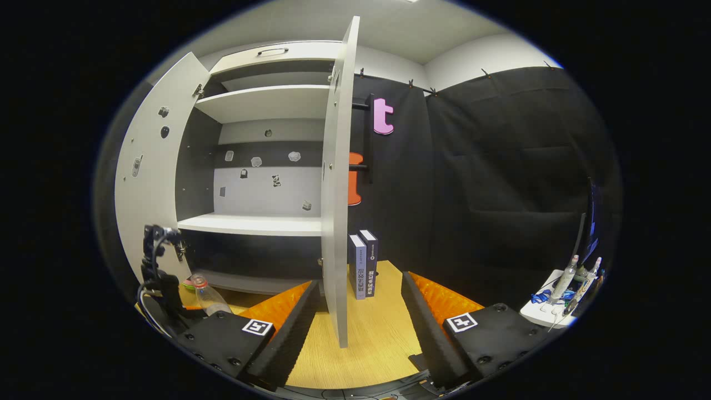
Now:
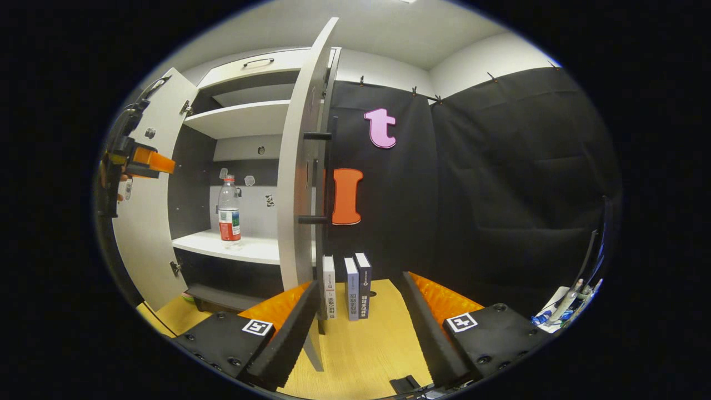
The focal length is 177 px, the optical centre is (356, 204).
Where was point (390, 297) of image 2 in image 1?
[394, 277]
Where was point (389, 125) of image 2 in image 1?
[387, 114]
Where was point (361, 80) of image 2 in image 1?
[361, 72]
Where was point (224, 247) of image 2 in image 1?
[235, 223]
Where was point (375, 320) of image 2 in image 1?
[381, 298]
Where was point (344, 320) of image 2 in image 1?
[352, 299]
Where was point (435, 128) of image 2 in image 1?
[430, 117]
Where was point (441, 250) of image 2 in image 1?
[437, 232]
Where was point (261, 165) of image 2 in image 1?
[268, 147]
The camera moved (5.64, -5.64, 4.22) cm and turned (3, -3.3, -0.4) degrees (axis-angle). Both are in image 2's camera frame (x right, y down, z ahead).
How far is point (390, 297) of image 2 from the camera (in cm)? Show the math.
Match in image 1: (394, 277)
Lens distortion: too large to triangulate
Depth by eye ≈ 74.0 cm
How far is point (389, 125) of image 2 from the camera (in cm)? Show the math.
Match in image 1: (387, 114)
Lens distortion: too large to triangulate
Depth by eye ≈ 88.9 cm
